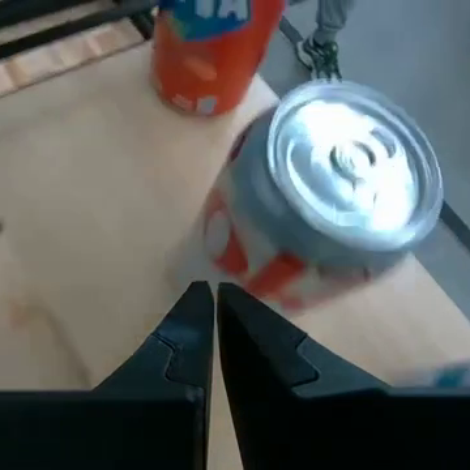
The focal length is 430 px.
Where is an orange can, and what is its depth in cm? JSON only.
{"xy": [213, 33], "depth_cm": 20.7}
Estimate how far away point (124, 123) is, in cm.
25.9
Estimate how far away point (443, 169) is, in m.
1.604
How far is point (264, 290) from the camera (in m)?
0.162
